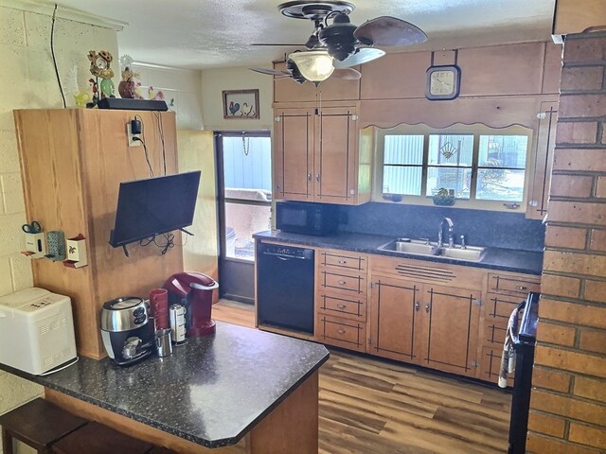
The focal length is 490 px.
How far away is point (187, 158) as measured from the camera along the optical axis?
505cm

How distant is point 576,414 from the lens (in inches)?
66.6

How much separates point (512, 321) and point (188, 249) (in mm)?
3536

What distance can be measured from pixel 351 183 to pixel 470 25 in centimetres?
158

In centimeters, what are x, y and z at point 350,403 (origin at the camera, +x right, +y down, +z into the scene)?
(34, 125, 348)

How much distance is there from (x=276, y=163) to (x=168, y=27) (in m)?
1.71

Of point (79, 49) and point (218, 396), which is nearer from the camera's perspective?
point (218, 396)

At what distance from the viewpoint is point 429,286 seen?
12.3 feet

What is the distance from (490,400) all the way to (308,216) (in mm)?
2067

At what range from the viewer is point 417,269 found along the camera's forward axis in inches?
149

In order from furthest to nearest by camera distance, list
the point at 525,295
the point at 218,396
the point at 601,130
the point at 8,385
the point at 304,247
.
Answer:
the point at 304,247
the point at 525,295
the point at 8,385
the point at 218,396
the point at 601,130

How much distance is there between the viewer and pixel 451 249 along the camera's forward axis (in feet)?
13.4

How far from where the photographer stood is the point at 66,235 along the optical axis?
2328 millimetres

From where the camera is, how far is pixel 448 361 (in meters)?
3.78

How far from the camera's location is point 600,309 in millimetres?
1595

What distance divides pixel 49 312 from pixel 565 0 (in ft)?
7.65

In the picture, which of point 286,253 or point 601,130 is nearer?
point 601,130

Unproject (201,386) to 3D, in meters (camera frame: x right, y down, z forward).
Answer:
(-0.44, 0.69, 2.11)

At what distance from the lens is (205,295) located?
8.52 feet

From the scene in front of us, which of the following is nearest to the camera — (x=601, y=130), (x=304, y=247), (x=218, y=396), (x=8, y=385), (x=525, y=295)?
(x=601, y=130)

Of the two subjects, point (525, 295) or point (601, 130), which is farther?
point (525, 295)

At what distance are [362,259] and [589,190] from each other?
2.51m

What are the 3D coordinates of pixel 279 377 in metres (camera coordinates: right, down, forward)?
(-0.10, 0.67, 2.19)
